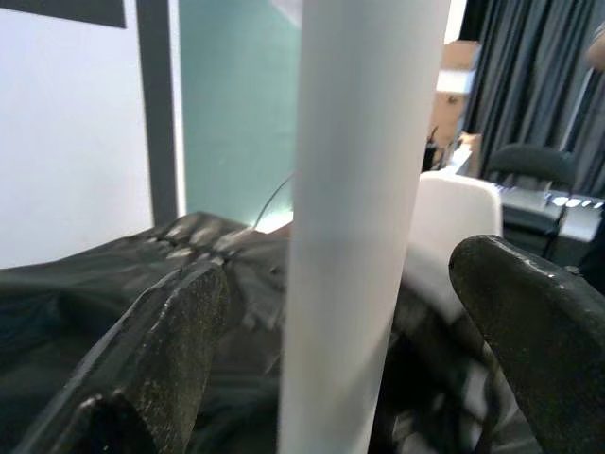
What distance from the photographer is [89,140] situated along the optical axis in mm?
543

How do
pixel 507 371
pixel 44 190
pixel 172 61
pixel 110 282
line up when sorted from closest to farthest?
pixel 507 371 < pixel 110 282 < pixel 44 190 < pixel 172 61

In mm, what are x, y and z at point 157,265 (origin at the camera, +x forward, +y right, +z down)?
(476, -183, 47)

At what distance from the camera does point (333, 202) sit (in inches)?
3.31

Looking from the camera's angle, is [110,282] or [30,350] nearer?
[30,350]

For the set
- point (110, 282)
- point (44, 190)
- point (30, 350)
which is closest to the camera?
point (30, 350)

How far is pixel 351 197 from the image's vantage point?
0.272 ft

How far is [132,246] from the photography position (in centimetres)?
51.7

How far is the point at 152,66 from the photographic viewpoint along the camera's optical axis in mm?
613

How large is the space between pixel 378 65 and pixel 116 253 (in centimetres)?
49.1

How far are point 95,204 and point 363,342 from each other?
1.929 feet

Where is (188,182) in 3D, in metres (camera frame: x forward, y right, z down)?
(0.768, -0.233, -0.091)

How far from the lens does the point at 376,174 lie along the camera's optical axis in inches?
3.21

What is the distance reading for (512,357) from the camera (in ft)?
0.264

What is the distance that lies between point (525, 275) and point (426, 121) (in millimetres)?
39

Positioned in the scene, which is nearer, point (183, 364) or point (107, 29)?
point (183, 364)

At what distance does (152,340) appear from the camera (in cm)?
6.3

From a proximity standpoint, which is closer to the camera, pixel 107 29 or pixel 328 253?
pixel 328 253

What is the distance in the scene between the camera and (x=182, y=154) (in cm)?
72.8

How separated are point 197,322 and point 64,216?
1.827 feet

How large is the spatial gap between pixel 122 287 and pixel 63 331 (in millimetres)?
74

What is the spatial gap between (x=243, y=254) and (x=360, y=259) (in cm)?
44.3

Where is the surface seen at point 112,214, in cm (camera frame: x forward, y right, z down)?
(61.3, -30.8, -2.2)
